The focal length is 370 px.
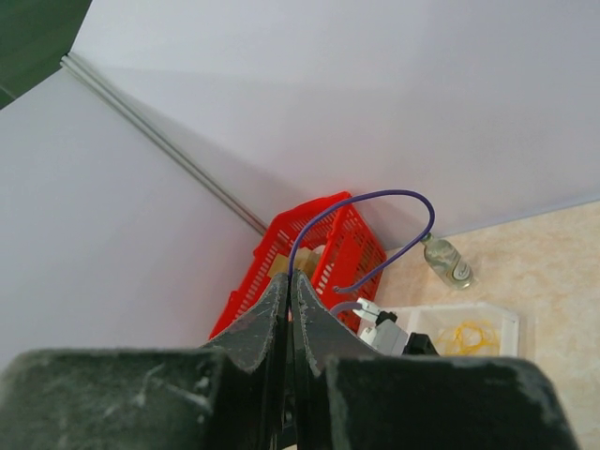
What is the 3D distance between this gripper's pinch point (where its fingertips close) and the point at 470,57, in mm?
645

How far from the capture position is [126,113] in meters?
0.998

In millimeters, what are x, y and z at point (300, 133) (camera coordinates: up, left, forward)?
(228, -1, 886)

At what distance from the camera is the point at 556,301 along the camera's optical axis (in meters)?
0.658

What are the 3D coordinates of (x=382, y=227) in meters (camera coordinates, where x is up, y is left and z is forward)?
(0.002, -0.233, 1.043)

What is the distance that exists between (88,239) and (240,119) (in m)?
0.467

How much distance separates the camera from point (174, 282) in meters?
0.988

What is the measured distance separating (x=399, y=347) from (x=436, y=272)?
1.639 ft

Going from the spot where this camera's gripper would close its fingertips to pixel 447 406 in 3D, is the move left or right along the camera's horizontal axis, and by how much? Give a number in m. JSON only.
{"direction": "right", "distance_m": 0.016}

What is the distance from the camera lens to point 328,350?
7.4cm

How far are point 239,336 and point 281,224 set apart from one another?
3.511 ft

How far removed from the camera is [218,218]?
1132mm

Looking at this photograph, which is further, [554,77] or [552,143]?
[552,143]

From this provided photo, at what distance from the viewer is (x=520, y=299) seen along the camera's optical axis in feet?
2.318

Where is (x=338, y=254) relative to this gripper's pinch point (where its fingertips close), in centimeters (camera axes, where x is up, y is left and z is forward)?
(-4.3, -9.7, 73.2)

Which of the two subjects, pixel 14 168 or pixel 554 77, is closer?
pixel 554 77

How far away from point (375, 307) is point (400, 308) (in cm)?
47.2

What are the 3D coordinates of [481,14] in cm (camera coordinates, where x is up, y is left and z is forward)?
(33.8, -28.7, 57.5)

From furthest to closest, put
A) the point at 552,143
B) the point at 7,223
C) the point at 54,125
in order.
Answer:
the point at 54,125 → the point at 7,223 → the point at 552,143

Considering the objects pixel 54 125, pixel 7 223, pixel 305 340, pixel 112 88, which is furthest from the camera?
pixel 112 88

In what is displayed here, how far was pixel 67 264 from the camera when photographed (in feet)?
2.709

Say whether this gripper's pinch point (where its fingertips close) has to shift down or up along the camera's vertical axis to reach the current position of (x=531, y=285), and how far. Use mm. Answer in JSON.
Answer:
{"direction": "down", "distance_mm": 92}

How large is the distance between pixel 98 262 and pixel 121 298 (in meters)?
0.103

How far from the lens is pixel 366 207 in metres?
1.006

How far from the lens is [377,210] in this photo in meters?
0.996

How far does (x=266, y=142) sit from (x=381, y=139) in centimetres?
29.6
